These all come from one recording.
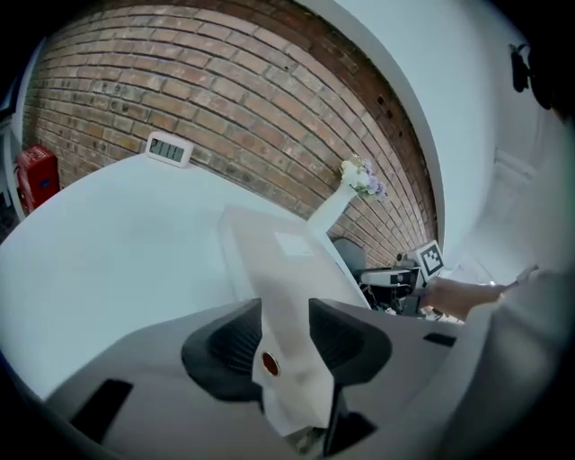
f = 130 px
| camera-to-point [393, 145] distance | 496 mm |
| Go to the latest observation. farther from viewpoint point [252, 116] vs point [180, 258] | Point [252, 116] |
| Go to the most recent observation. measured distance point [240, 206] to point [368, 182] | 445 mm |
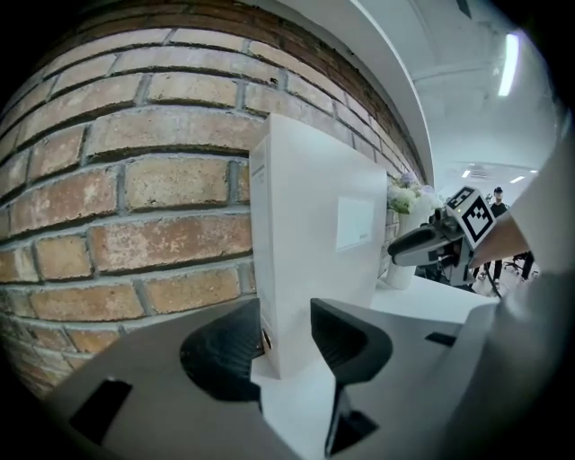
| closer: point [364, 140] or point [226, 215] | Point [226, 215] |
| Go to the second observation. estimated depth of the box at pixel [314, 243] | 129 mm |
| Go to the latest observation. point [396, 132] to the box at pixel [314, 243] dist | 788 mm |
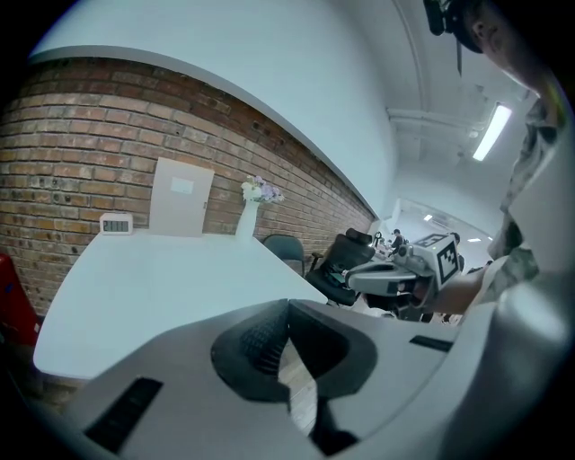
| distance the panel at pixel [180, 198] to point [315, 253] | 1261 mm |
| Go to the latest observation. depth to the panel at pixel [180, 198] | 488 mm |
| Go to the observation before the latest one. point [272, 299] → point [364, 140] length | 408 mm |
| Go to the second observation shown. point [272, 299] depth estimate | 120 mm |
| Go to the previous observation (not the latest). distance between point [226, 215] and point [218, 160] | 62 mm |
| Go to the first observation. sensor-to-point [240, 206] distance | 392 mm |
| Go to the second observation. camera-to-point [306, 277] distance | 130 mm |
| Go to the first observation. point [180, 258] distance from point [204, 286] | 58 mm |
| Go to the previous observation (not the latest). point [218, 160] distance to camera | 131 mm |
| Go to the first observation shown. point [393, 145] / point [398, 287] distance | 655 mm |
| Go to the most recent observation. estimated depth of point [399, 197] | 2556 mm |
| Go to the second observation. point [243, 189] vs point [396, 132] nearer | Point [243, 189] |
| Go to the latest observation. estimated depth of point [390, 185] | 2450 mm |
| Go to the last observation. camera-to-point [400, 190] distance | 2524 mm |
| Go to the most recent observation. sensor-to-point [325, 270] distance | 1469 mm |
